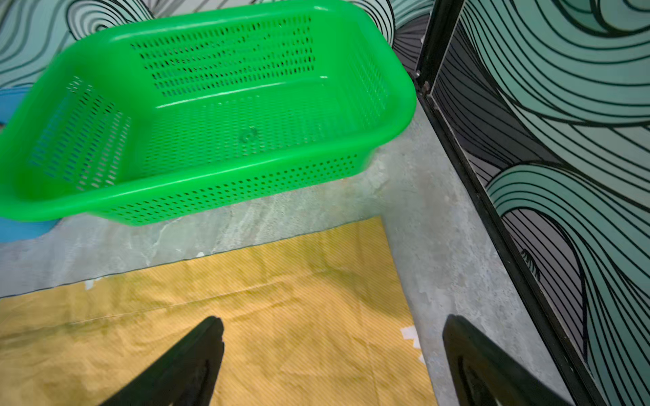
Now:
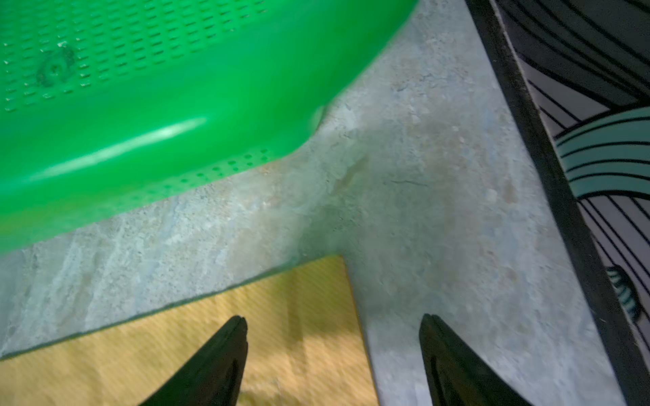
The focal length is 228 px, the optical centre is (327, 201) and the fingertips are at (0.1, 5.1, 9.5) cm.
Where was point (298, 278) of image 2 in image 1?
[359, 226]
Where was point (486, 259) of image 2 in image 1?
[445, 223]
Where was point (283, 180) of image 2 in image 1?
[350, 187]
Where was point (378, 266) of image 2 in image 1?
[396, 223]
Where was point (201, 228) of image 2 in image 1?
[312, 204]
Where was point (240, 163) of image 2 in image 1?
[334, 176]
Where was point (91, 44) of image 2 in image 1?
[264, 128]
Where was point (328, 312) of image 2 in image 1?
[374, 239]
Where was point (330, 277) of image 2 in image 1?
[374, 225]
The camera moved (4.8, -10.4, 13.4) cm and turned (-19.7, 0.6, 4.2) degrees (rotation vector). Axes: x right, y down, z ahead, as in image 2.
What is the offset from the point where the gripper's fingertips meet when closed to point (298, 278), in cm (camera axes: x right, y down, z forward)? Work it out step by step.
In image 1: (359, 226)
Lens distortion: small
With the camera's turn undone = (359, 226) rotated by (19.7, -0.6, -4.2) degrees = (356, 144)
Disparity in y = 144 − 278 = -134 px
Pixels from centre = 144 − 201 = -57 px
Depth = (focal length × move down − pixels from centre × move ahead) ÷ disparity = (228 × (-10.4) − (-57) × 13.4) ÷ (-134) = (-2371.2 − (-763.8)) ÷ (-134) = -1607.4 ÷ (-134) = 12.0 cm
Right of the camera ≈ -1.6 cm
Down from the camera ≈ 3.8 cm
From the fingertips = (right, down, depth) − fingertips = (-1.6, 3.8, 12.0) − (0.1, 5.1, 9.5) = (-1.7, -1.3, 2.5) cm
Would the fingertips close on that exact spot? no
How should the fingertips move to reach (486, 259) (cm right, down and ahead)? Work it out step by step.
In image 1: (445, 223)
Lens distortion: small
With the camera's turn undone = (445, 223) rotated by (19.7, -0.6, -4.2) degrees = (444, 134)
Disparity in y = 134 − 259 = -125 px
Pixels from centre = 134 − 201 = -67 px
Depth = (focal length × move down − pixels from centre × move ahead) ÷ disparity = (228 × (-10.4) − (-67) × 13.4) ÷ (-125) = (-2371.2 − (-897.8)) ÷ (-125) = -1473.4 ÷ (-125) = 11.8 cm
Right of the camera ≈ 8.2 cm
Down from the camera ≈ 2.8 cm
From the fingertips = (right, down, depth) − fingertips = (8.2, 2.8, 11.8) − (0.1, 5.1, 9.5) = (8.1, -2.3, 2.3) cm
Would the fingertips close on that exact spot? no
